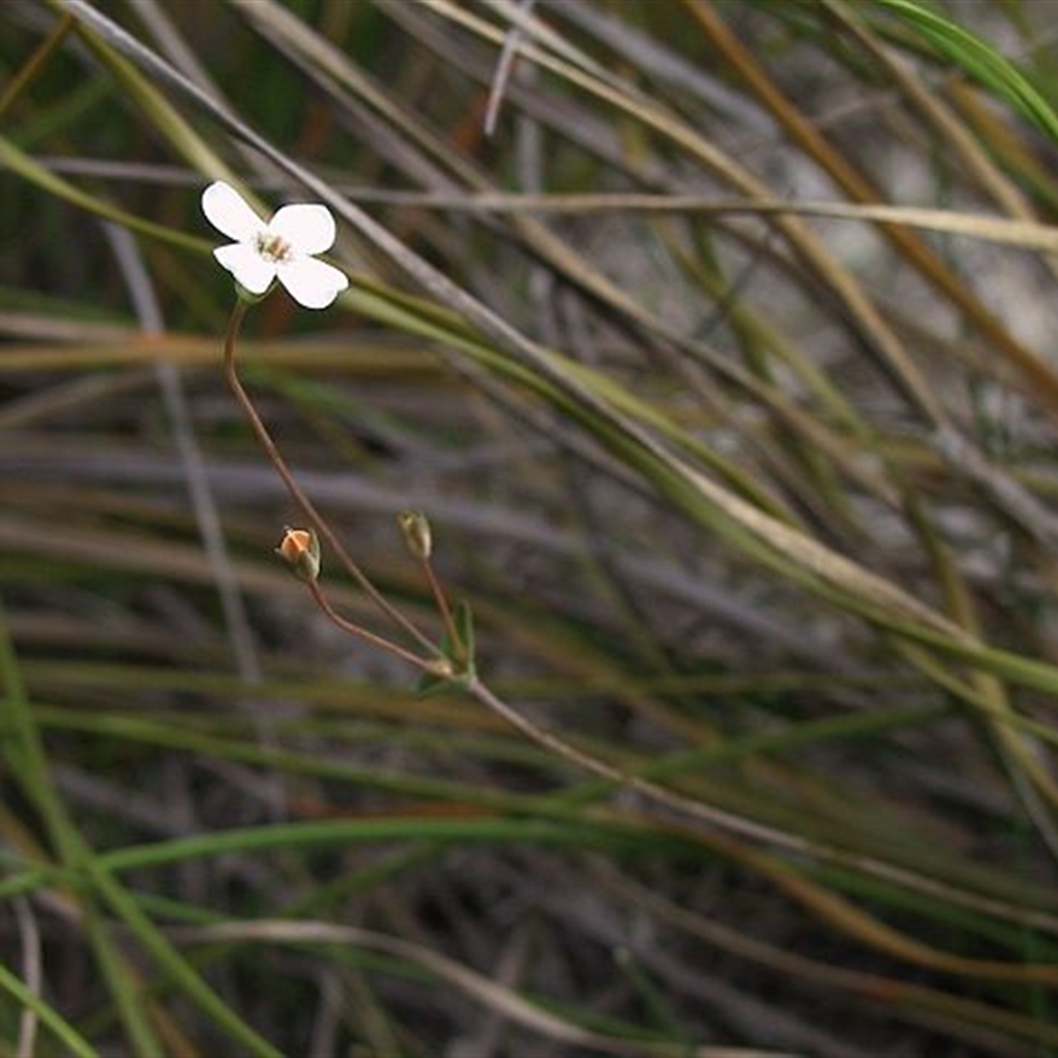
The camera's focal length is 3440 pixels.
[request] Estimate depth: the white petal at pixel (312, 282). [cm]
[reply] Somewhere near 24.2 centimetres.
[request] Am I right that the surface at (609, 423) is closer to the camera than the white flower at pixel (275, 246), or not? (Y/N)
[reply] N.
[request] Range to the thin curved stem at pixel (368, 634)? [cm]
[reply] 27.4 centimetres, roughly.
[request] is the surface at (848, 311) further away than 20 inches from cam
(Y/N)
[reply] N.
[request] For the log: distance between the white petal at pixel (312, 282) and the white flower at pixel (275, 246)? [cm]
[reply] They're about 0.6 centimetres apart.
